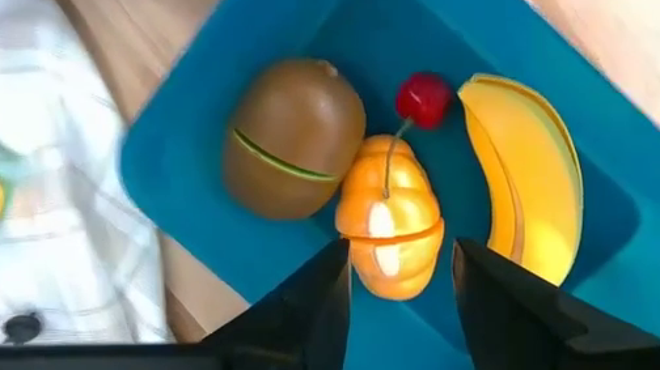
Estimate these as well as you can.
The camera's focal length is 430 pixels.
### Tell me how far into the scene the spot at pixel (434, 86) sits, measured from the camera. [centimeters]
I'd estimate 16 centimeters.

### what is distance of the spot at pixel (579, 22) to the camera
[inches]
Somewhere near 6 inches.

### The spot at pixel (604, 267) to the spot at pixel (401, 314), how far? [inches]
Roughly 4 inches.

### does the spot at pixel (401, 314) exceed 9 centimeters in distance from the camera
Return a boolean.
True

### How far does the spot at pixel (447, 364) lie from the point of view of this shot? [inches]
8 inches, roughly.

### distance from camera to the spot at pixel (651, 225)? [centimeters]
Looks like 17 centimeters.

